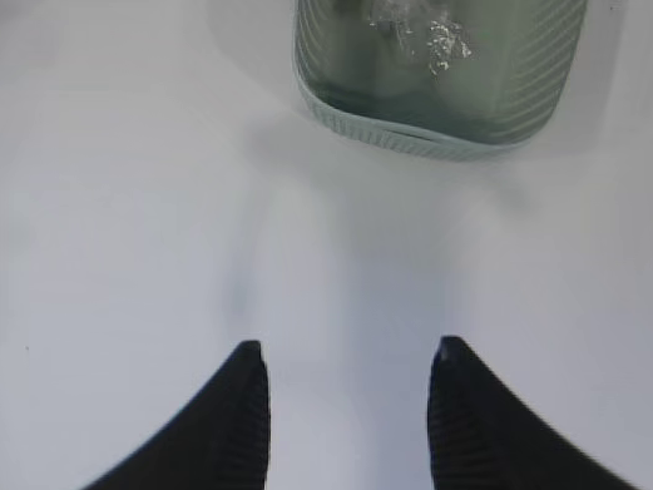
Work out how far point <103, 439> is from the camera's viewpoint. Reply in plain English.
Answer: From where the picture was taken, point <103, 439> is about 39.1 centimeters away.
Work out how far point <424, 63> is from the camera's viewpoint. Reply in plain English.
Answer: From where the picture was taken, point <424, 63> is about 41.0 centimeters away.
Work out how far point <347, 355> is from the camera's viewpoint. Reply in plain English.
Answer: From where the picture was taken, point <347, 355> is about 39.8 centimeters away.
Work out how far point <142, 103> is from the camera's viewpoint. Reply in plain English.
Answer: From where the picture was taken, point <142, 103> is about 41.2 centimeters away.
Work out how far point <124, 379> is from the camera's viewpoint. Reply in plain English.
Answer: From where the picture was taken, point <124, 379> is about 39.5 centimeters away.
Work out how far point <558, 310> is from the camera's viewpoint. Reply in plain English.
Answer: From where the picture was taken, point <558, 310> is about 40.3 centimeters away.
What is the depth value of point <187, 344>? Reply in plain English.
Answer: Point <187, 344> is at a depth of 39.8 centimeters.
